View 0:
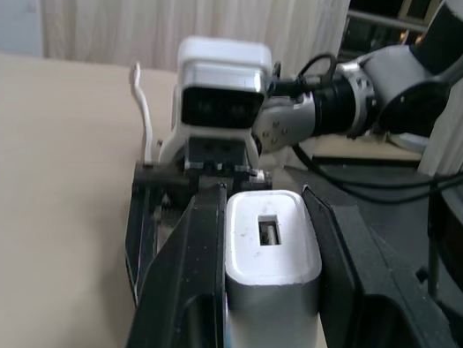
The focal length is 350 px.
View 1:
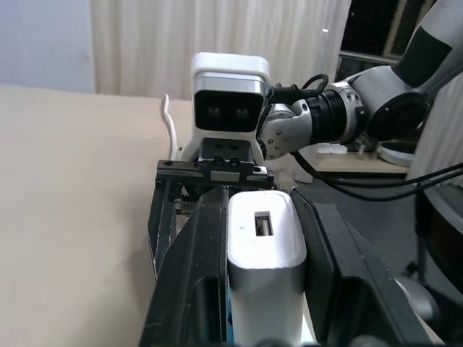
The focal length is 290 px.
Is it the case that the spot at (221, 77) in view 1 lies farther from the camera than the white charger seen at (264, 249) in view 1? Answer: Yes.
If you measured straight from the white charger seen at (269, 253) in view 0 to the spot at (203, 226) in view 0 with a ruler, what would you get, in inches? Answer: 0.6
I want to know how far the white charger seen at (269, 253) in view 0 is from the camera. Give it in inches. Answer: 3.1
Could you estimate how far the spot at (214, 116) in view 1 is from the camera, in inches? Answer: 6.9
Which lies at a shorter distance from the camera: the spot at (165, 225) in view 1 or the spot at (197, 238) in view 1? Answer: spot at (197, 238) in view 1
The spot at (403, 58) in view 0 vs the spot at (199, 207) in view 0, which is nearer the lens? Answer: spot at (199, 207) in view 0
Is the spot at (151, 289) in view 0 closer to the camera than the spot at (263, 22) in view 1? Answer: Yes.
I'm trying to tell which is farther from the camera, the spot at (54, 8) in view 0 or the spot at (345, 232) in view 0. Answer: spot at (54, 8) in view 0
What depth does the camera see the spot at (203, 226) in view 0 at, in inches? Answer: 3.0
